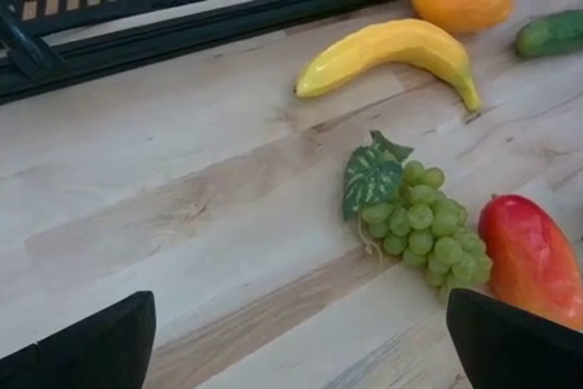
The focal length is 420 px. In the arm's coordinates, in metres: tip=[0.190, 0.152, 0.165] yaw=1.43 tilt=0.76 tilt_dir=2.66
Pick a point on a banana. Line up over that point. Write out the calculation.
Banana: at (407, 40)
Spot straight below the gripper: (196, 360)
Gap right in the image ≈ 0.167 m
Gap up in the image ≈ 0.273 m
Image right, in the arm's axes = (cos(yaw), sin(yaw)) = (cos(1.43), sin(1.43)) = (0.140, 0.990)
Image up, in the arm's axes = (-sin(yaw), cos(yaw)) = (-0.990, 0.140)
Move = gap right × image right + gap up × image up = 0.167 × (0.140, 0.990) + 0.273 × (-0.990, 0.140) = (-0.247, 0.204) m
Goal = tip + move = (0.190, 0.152) + (-0.247, 0.204) = (-0.057, 0.356) m
Length of the move = √((-0.247)² + 0.204²) = 0.320 m
Lined up before the move (within 0.02 m)? 0.320 ≥ 0.02, so no
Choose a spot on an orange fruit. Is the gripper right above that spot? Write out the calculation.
Orange fruit: at (456, 23)
Spot straight below the gripper: (196, 360)
Gap right in the image ≈ 0.235 m
Gap up in the image ≈ 0.321 m
Image right, in the arm's axes = (cos(yaw), sin(yaw)) = (cos(1.43), sin(1.43)) = (0.140, 0.990)
Image up, in the arm's axes = (-sin(yaw), cos(yaw)) = (-0.990, 0.140)
Move = gap right × image right + gap up × image up = 0.235 × (0.140, 0.990) + 0.321 × (-0.990, 0.140) = (-0.285, 0.278) m
Goal = tip + move = (0.190, 0.152) + (-0.285, 0.278) = (-0.095, 0.430) m
Length of the move = √((-0.285)² + 0.278²) = 0.398 m
Lined up (within 0.02 m)? 0.398 ≥ 0.02, so no
